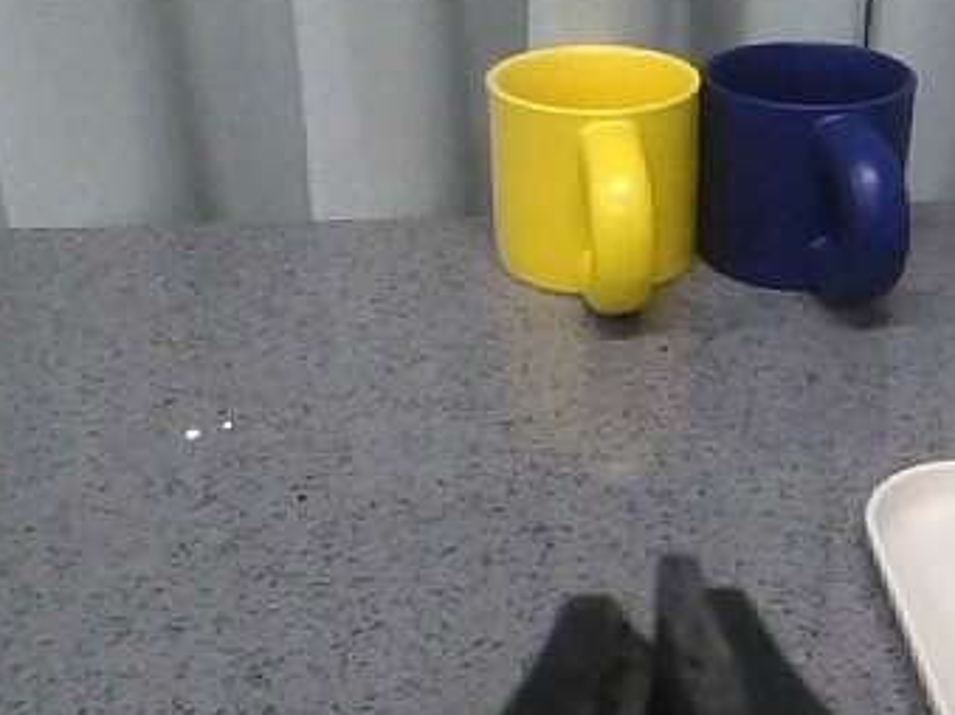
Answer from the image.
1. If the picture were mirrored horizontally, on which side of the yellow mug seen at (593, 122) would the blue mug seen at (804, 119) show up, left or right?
left
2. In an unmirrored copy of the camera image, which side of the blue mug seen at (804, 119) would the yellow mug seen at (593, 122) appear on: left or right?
left
